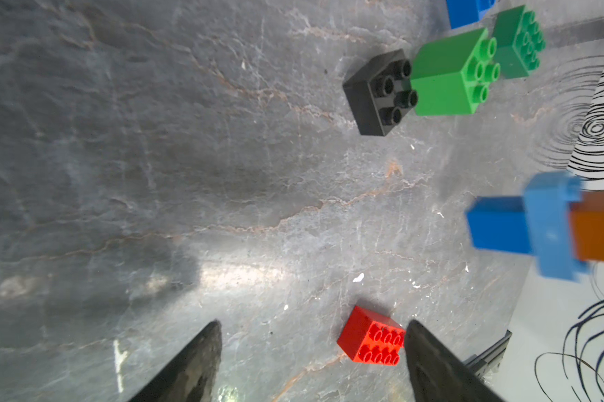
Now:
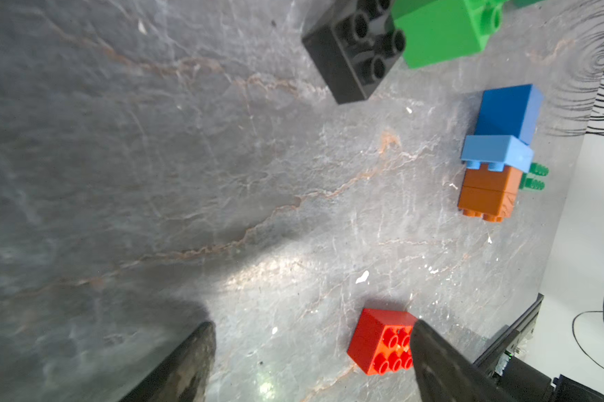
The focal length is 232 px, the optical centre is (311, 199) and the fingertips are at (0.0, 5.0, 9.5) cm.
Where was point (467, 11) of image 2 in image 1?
[464, 86]
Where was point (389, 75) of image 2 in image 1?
[402, 120]
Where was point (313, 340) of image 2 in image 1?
[313, 323]
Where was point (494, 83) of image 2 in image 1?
[482, 135]
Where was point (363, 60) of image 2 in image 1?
[386, 108]
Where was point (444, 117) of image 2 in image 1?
[438, 157]
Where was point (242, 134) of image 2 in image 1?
[291, 147]
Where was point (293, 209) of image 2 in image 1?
[316, 210]
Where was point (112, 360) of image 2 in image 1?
[172, 302]
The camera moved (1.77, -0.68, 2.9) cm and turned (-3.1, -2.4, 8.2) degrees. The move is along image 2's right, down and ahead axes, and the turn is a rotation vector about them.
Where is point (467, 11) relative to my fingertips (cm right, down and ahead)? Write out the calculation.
Match in image 1: (464, 86)
Lens distortion: small, but non-square pixels can throw off triangulation
Depth by eye ~ 9.7 cm
Right of the camera ~ 6.5 cm
Down from the camera ~ -7.4 cm
From the fingertips = (right, down, depth) - fingertips = (6.5, -7.4, 9.7) - (0.0, 5.0, 9.5) = (6.5, -12.4, 0.2) cm
Would closing now pinch that exact spot? no
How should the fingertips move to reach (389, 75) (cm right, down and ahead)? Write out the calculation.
Match in image 1: (402, 120)
Lens distortion: small, but non-square pixels can throw off triangulation
Depth by eye ~ 13.1 cm
Right of the camera ~ 4.4 cm
Down from the camera ~ -6.6 cm
From the fingertips = (right, down, depth) - fingertips = (4.4, -6.6, 13.1) - (0.0, 5.0, 9.5) = (4.4, -11.6, 3.6) cm
Would closing now pinch that exact spot? no
